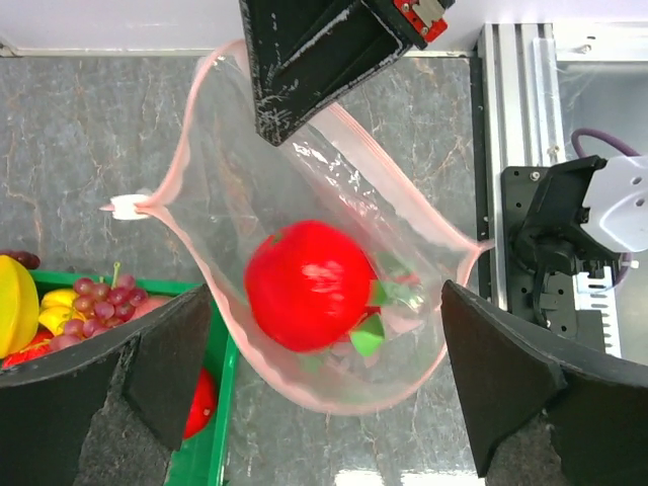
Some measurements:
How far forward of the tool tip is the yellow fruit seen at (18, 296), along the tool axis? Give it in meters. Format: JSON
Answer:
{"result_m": 0.123}
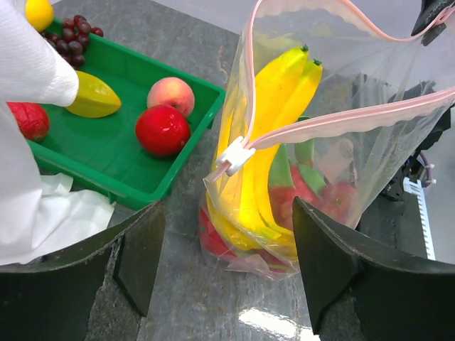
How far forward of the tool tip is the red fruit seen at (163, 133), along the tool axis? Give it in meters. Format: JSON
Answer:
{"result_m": 0.197}
